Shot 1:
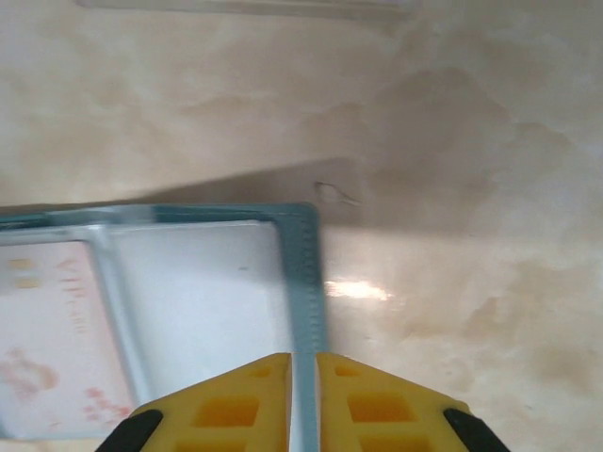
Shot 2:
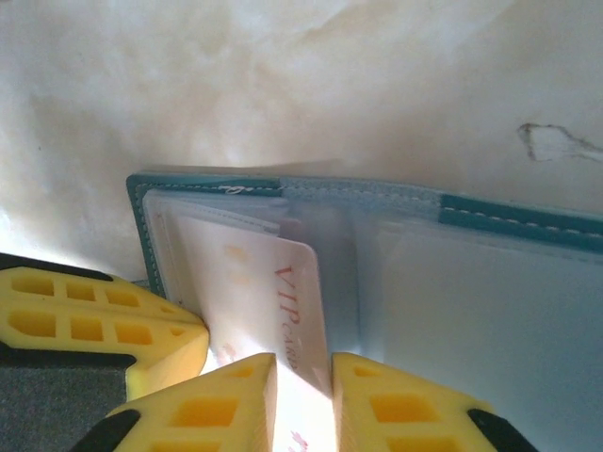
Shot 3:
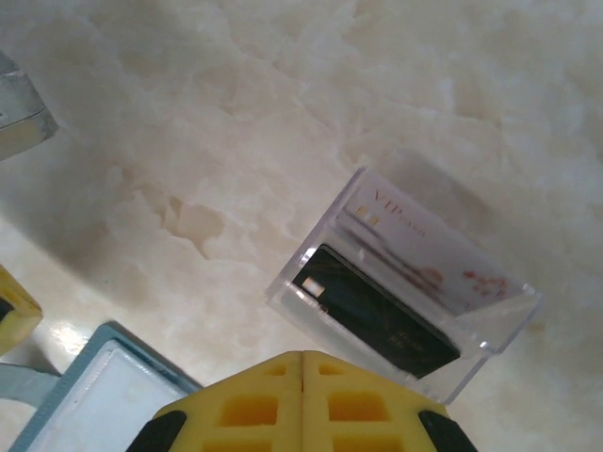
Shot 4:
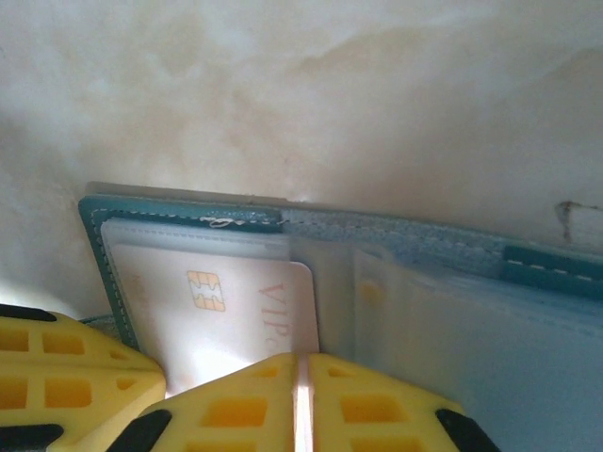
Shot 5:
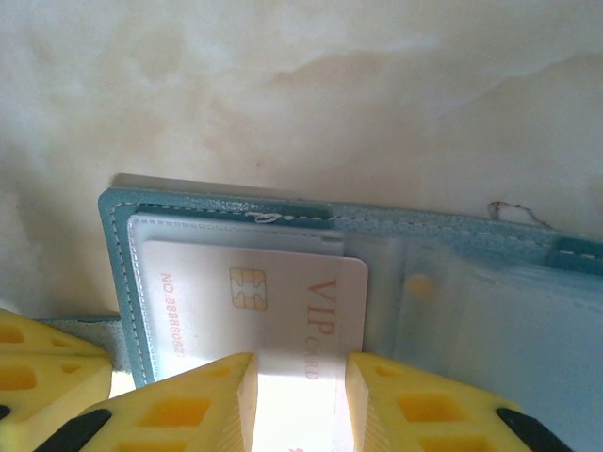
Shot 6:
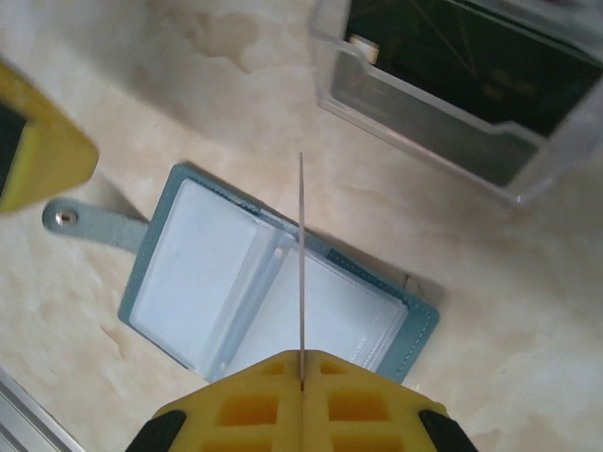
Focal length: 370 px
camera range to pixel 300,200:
186 mm
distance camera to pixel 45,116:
132 mm
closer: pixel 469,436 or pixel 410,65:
Pixel 410,65
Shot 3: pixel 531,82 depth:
245 mm
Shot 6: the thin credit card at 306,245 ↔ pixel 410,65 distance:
92 mm
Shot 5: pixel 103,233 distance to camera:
101 mm
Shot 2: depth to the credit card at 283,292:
103 mm
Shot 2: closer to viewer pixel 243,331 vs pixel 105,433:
Pixel 105,433
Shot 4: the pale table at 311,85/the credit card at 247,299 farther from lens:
The credit card
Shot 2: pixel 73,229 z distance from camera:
153 mm
